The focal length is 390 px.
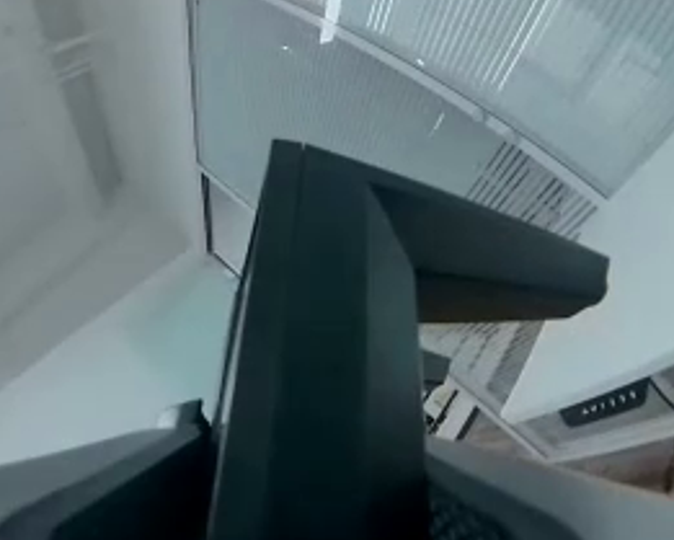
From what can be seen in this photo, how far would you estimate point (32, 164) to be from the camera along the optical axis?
2.060m

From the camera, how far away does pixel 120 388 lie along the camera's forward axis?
216.0cm

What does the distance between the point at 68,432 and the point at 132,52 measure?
2260 millimetres

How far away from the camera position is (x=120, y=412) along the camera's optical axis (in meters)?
2.093

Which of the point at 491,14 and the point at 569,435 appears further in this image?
the point at 569,435

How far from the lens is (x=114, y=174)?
9.200ft

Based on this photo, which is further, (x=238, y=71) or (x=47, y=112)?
(x=47, y=112)

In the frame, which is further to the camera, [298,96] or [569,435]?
[569,435]

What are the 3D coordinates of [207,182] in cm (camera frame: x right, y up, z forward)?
(-73.5, 50.5, 211.5)

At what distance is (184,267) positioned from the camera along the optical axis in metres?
2.615

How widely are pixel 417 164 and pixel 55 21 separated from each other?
7.272 feet

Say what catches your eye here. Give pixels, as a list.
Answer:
- telephone (321, 443)

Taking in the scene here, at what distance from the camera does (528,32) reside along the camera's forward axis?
29.27 inches

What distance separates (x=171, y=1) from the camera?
1262mm

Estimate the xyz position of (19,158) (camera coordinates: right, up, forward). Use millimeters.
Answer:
(-2030, 706, 1955)

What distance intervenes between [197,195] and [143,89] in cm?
68.6

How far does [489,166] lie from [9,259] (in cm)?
317.9

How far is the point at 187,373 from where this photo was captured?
2281 millimetres
